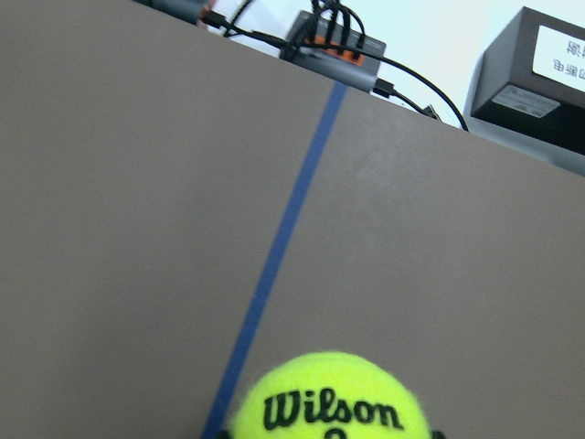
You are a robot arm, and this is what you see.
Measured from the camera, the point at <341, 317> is 28 centimetres away.
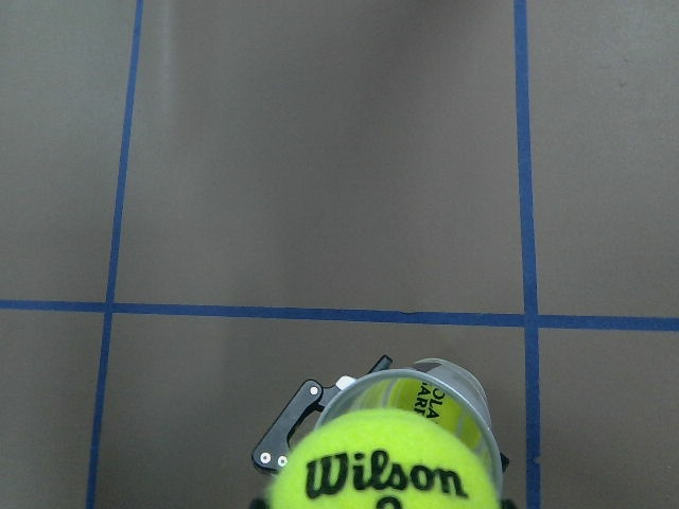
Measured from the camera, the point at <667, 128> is 37 centimetres away.
